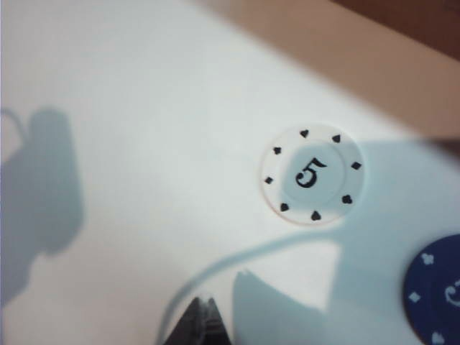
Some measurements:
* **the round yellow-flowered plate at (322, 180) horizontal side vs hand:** no round yellow-flowered plate in view
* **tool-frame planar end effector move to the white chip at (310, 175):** right: 37mm; up: 16mm
